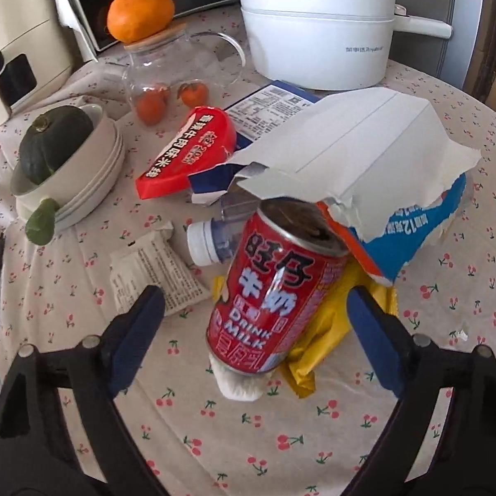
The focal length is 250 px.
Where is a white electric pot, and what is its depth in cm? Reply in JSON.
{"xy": [318, 29], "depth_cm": 21.7}
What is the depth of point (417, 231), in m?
0.106
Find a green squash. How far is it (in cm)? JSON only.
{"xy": [58, 148], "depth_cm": 19.1}
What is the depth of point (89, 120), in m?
0.228
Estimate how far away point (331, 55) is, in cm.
24.4
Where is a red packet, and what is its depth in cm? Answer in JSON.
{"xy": [191, 148], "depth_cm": 21.6}
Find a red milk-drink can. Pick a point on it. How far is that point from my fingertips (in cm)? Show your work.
Where the fingertips would meet: pixel (253, 288), depth ≈ 13.1 cm
Red milk-drink can: pixel (276, 292), depth ≈ 10.0 cm
Forward = object depth − fingertip depth = 10.0 − 13.1 = -3.1 cm
Right of the fingertips ≈ 0.9 cm
Down from the fingertips ≈ -0.6 cm
Straight-line distance = √(forward² + right² + down²) = √((-3.1)² + 0.9² + (-0.6)²) = 3.3 cm
